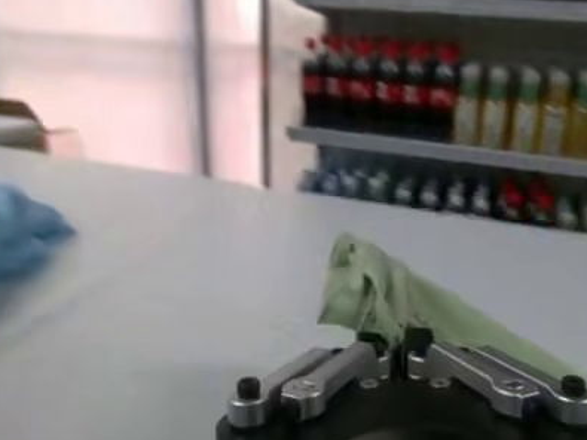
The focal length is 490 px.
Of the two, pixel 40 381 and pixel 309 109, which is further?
pixel 309 109

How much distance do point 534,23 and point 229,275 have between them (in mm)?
1282

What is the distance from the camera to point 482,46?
54.46 inches

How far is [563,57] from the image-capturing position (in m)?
1.304

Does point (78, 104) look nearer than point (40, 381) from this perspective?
No

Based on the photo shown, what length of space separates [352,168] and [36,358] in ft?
4.134

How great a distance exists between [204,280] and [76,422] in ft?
0.548

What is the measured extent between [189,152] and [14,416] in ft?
6.697

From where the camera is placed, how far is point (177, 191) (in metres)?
0.657

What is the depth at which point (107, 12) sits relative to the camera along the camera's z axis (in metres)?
2.205

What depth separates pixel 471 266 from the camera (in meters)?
0.460

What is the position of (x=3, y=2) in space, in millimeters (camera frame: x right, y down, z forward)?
(-1295, -985, 2404)

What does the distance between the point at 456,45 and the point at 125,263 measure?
1.206 meters

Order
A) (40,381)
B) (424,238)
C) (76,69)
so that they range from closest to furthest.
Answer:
(40,381)
(424,238)
(76,69)

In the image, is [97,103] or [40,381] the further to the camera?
[97,103]

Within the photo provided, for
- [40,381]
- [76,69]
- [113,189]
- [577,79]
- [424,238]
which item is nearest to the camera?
[40,381]

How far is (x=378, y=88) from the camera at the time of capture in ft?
4.120

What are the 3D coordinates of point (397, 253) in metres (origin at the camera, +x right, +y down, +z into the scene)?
(0.106, 0.034, 0.488)

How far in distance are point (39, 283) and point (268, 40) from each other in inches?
37.25

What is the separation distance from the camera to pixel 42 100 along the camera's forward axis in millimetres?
2512

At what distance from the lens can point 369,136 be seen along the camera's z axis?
4.185 feet

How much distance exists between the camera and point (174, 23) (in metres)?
2.097

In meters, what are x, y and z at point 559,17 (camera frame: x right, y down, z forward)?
(0.608, -0.466, 1.041)
